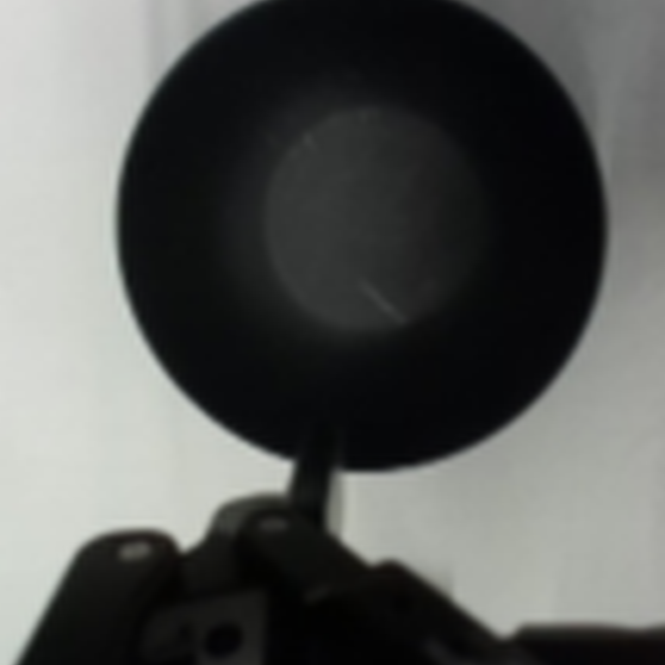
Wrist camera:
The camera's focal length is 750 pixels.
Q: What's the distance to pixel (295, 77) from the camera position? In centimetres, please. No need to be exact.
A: about 30cm
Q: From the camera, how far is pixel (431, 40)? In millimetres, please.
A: about 267mm
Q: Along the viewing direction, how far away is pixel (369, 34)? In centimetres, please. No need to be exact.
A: about 27cm
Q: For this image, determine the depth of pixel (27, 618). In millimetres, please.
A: about 402mm
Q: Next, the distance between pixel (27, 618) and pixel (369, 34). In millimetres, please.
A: about 331mm
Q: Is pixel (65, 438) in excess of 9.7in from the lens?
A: yes
